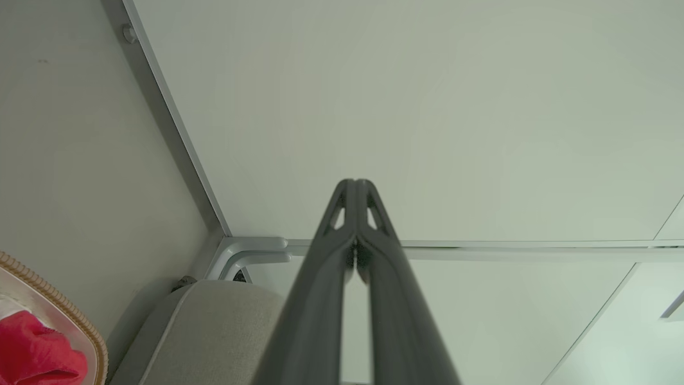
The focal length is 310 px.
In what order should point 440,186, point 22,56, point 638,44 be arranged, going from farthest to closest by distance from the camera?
point 440,186
point 638,44
point 22,56

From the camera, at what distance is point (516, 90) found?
60.2cm

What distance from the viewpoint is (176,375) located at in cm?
52.7

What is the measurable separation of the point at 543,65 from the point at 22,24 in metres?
0.807

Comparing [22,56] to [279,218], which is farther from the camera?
[279,218]

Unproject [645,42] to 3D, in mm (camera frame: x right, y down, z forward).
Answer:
(522, -259, 512)

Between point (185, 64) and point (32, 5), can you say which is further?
point (185, 64)

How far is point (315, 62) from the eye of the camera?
2.022 feet

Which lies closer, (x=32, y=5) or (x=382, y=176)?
(x=32, y=5)

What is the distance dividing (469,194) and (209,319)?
0.624 meters

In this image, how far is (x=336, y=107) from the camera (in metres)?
0.667

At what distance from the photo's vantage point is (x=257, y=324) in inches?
23.45

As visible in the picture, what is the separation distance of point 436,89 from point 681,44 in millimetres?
417

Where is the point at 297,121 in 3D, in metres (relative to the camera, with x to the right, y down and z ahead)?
(-0.096, -0.154, 0.696)

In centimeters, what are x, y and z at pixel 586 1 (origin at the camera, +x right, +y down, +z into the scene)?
(40.0, -31.3, 49.6)

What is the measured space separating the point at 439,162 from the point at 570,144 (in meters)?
0.269

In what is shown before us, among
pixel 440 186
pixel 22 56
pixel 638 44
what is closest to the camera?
pixel 22 56

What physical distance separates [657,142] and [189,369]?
996mm

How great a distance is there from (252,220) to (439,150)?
0.526 meters

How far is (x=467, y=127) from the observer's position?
66.1cm

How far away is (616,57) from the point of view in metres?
0.535

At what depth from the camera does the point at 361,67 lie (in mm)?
613

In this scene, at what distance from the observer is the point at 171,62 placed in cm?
64.2
